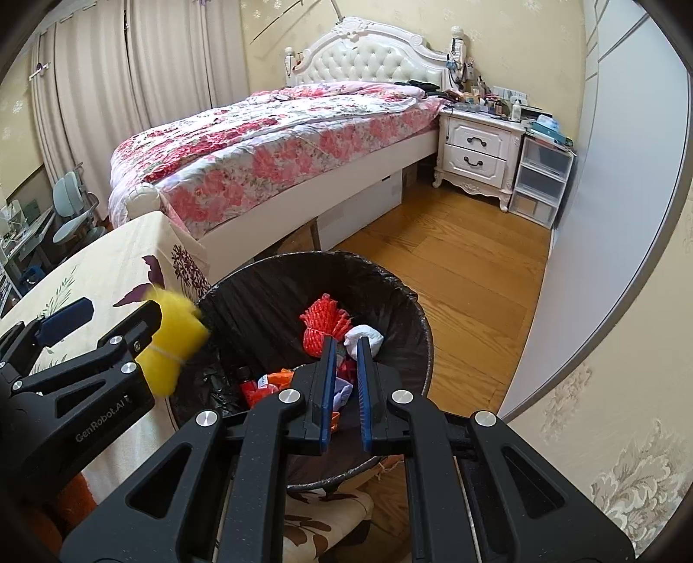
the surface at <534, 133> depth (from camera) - 104.5 centimetres
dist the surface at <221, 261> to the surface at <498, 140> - 153.7 centimetres
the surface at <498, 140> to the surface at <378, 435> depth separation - 114.7 centimetres
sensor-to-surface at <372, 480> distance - 56.1 centimetres
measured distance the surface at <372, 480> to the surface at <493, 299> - 80.8 centimetres
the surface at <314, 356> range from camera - 33.3 centimetres
